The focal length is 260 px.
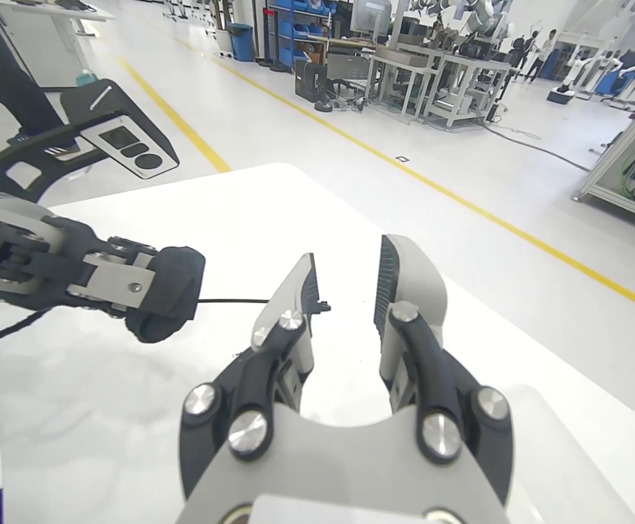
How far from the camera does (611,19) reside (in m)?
3.95

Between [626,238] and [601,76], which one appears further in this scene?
[601,76]

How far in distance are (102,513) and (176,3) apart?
9372 mm

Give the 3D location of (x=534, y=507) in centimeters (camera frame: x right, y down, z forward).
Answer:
(23.5, 26.4, 25.5)

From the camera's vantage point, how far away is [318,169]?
2.23m

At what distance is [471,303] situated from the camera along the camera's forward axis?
0.45m

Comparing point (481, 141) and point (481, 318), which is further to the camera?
point (481, 141)

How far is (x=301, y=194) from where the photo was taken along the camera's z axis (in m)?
0.67

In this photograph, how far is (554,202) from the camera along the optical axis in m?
2.13

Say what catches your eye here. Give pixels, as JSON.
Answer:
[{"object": "tie", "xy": [233, 300]}]

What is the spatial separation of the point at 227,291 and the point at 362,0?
450.4 cm

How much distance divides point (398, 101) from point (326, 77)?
1.23 m

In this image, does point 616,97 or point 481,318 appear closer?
point 481,318

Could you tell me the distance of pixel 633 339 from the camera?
116.0 cm

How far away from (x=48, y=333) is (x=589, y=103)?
28.441ft

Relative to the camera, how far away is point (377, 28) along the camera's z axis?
134.98 inches

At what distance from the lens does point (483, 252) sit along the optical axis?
1592 millimetres

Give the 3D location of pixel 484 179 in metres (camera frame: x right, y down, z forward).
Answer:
(1.696, -0.833, 2.348)
